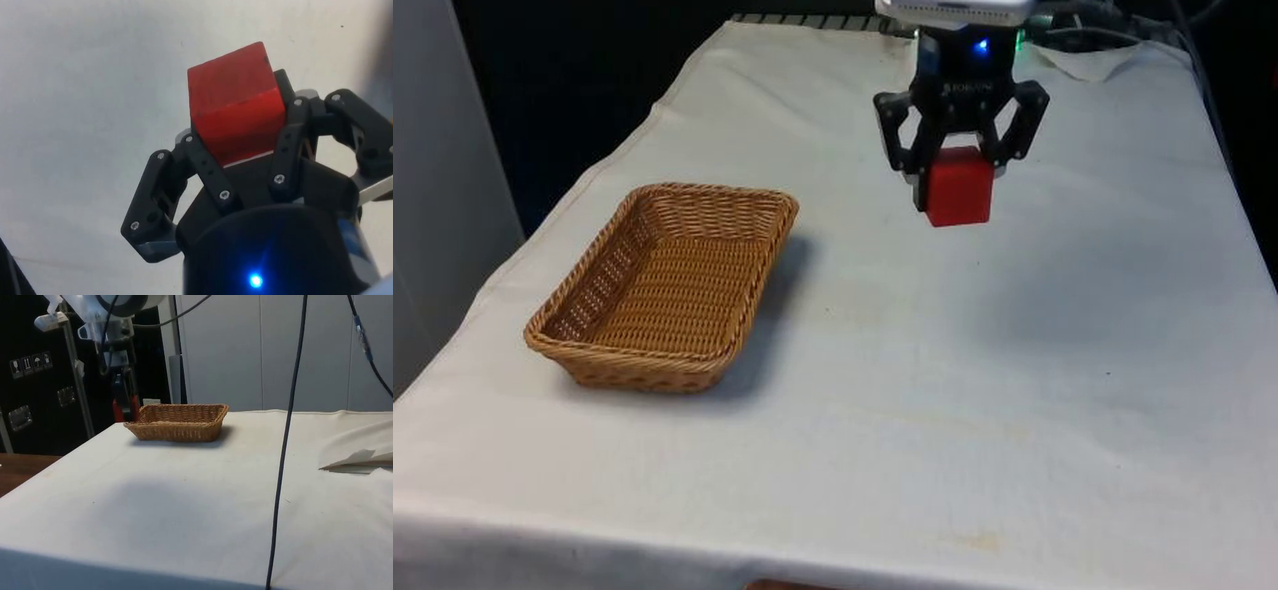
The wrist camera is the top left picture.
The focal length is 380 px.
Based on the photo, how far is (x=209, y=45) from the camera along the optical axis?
15.22 inches

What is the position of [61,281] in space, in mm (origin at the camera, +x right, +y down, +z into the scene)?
(-227, 226, 651)

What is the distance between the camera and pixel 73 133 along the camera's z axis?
17.62 inches

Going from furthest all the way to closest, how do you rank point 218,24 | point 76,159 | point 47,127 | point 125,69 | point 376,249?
point 376,249 > point 76,159 > point 47,127 > point 125,69 > point 218,24

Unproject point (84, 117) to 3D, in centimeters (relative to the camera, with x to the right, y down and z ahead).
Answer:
(-12.6, -3.3, 43.4)

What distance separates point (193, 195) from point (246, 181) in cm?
38.7

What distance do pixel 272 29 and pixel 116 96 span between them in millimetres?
176

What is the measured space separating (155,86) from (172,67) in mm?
30

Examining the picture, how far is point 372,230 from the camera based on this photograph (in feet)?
2.01

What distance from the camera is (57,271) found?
630 mm

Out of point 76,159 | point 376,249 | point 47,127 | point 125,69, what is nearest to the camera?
point 125,69

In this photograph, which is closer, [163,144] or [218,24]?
[218,24]

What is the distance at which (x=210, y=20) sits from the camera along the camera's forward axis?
37.0cm

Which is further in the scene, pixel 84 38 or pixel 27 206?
pixel 27 206

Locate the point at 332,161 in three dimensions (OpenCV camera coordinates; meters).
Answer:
(0.177, 0.018, 0.505)

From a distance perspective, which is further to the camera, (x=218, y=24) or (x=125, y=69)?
(x=125, y=69)

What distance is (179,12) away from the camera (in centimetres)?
36.3

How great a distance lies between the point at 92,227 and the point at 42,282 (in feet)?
0.59

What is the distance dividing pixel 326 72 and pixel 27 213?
0.43m

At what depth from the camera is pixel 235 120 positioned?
0.18 m

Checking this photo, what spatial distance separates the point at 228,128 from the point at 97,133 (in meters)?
0.30

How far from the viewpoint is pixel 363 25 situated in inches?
15.11

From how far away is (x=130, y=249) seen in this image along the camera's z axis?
1.986 ft
